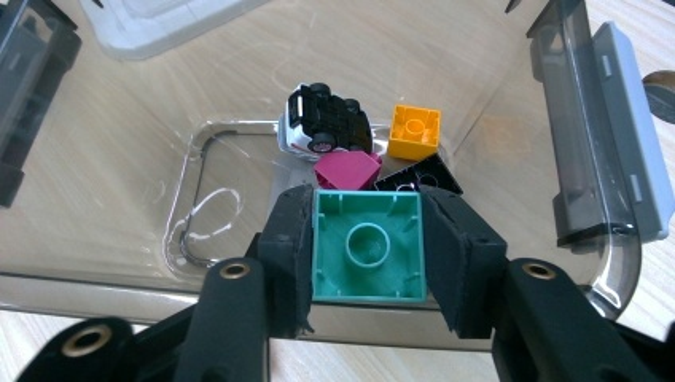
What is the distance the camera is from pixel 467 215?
0.082 m

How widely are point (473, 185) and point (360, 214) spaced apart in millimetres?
167

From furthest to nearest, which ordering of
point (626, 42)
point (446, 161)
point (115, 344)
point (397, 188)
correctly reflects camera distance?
point (446, 161) > point (397, 188) > point (626, 42) > point (115, 344)

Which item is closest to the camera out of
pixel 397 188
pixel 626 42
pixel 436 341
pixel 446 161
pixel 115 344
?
pixel 115 344

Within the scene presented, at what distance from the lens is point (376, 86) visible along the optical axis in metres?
0.279

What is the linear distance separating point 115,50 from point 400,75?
9.70 inches

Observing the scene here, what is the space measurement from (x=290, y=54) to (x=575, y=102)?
0.761 feet

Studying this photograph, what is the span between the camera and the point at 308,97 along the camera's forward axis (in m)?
0.212

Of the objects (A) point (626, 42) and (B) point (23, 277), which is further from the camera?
(A) point (626, 42)

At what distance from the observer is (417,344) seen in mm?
86

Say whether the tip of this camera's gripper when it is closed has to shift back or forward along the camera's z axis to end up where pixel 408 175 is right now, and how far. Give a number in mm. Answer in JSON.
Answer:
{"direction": "forward", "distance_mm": 107}

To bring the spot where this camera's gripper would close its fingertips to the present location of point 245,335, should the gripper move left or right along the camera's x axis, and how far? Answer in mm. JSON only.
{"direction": "left", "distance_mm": 23}

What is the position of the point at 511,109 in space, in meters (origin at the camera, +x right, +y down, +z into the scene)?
(0.135, -0.063, 0.265)

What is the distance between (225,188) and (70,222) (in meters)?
0.116

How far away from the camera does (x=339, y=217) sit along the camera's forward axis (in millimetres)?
103

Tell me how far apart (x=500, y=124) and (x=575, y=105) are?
0.492 ft

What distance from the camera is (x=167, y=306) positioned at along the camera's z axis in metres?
0.092

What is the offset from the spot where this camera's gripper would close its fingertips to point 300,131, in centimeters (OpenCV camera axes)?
(-3.0, -4.1, 9.1)

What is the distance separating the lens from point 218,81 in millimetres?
290

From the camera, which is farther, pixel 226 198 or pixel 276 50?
pixel 276 50

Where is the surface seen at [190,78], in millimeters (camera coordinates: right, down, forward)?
(-124, -95, 293)

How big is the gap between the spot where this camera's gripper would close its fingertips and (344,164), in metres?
0.105

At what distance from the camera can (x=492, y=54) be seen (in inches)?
11.21

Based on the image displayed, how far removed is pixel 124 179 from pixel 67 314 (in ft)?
0.604

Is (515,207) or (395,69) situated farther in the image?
(395,69)

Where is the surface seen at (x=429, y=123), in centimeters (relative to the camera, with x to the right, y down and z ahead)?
(6.3, -4.6, 23.7)

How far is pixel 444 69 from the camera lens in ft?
0.924
